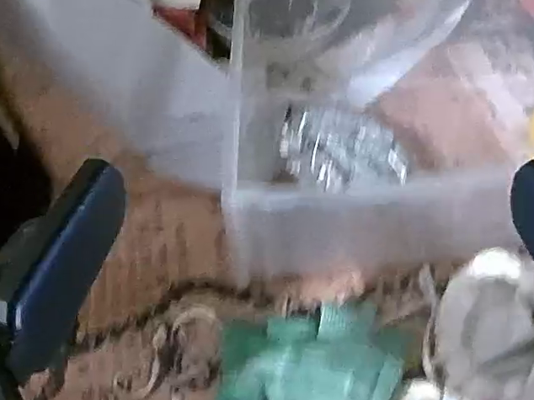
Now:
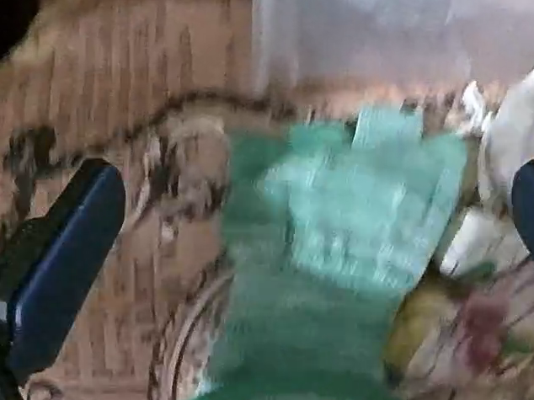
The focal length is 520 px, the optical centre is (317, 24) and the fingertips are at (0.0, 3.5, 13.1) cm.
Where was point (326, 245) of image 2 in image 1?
out of view
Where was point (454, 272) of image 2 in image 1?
out of view
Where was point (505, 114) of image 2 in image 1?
[449, 297]
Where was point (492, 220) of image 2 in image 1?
[433, 385]
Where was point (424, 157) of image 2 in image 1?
[369, 354]
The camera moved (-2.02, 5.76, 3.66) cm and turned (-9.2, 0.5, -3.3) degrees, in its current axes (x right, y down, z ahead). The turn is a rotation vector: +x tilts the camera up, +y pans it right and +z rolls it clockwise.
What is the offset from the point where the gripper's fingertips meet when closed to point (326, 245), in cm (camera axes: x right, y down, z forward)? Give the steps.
Same point in image 1: out of view, so can't triangulate
Depth: about 13.4 cm
Right of the camera: about 0.2 cm
Down from the camera: about 6.1 cm
From the fingertips = (right, down, depth) - fingertips = (0.2, 6.1, 13.4) - (0.0, 3.5, 13.1) = (0.2, 2.6, 0.3) cm
Between the fingers? no
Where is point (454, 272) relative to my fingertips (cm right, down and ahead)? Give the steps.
Same point in image 1: out of view, so can't triangulate
Depth: about 14.1 cm
Right of the camera: about 4.1 cm
Down from the camera: about 7.5 cm
From the fingertips = (right, down, depth) - fingertips = (4.1, 7.5, 14.1) - (0.0, 3.5, 13.1) = (4.1, 4.0, 1.0) cm
Between the fingers? no
